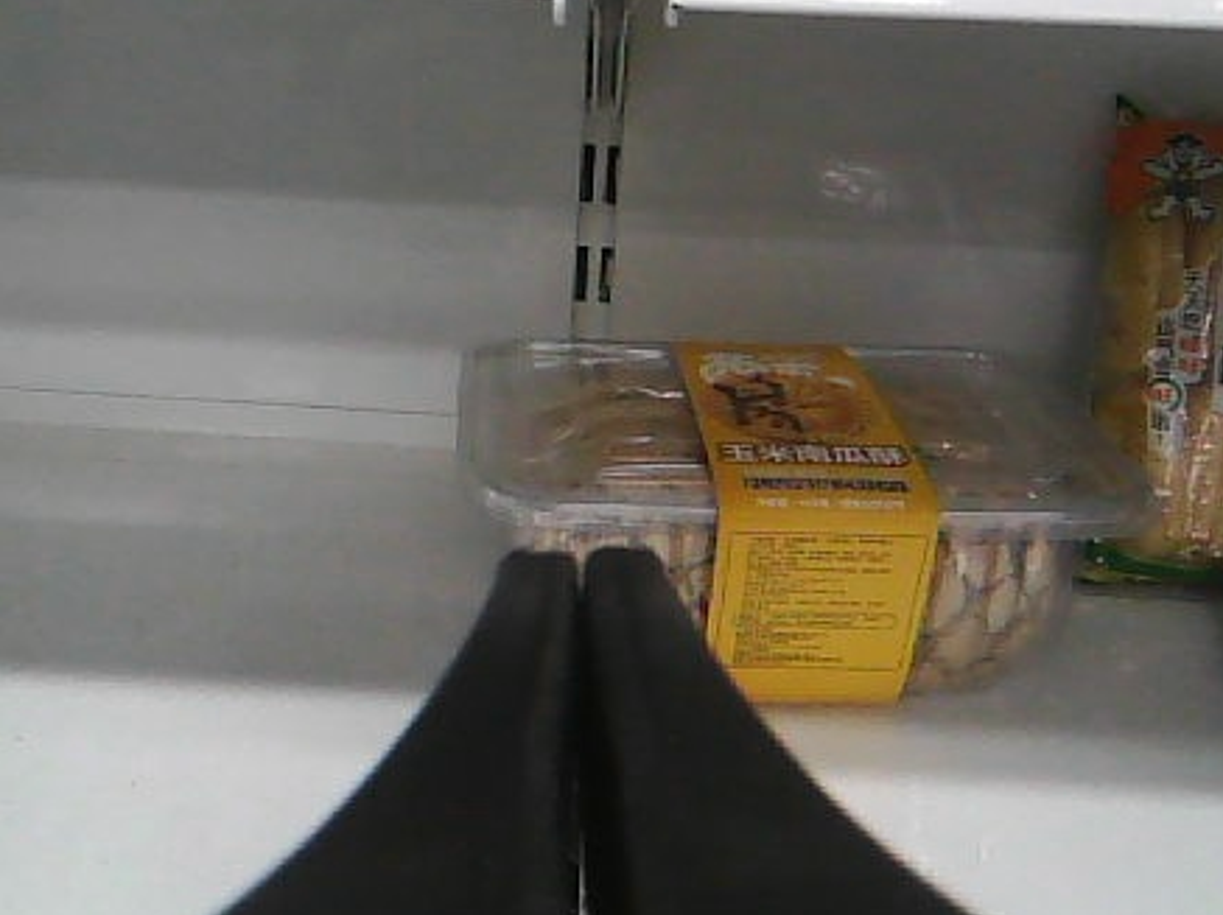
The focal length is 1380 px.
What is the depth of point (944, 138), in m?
0.62
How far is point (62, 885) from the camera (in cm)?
40.1
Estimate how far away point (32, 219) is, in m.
0.66
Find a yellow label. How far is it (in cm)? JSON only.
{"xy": [804, 521], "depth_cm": 44.6}
